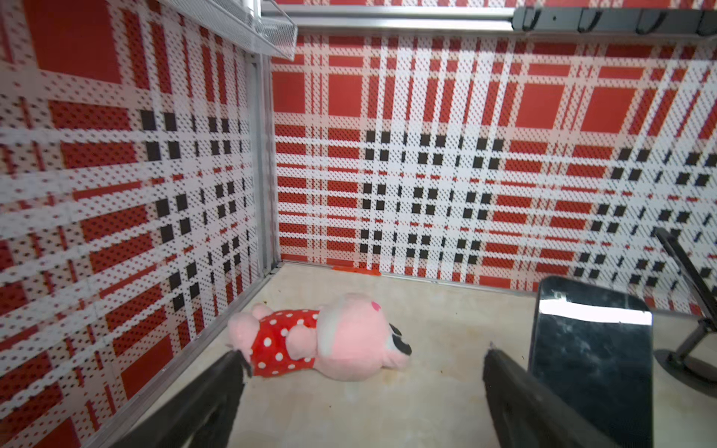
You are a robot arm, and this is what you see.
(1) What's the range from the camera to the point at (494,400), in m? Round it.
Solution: 0.09 m or so.
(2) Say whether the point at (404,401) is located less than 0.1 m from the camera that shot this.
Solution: no
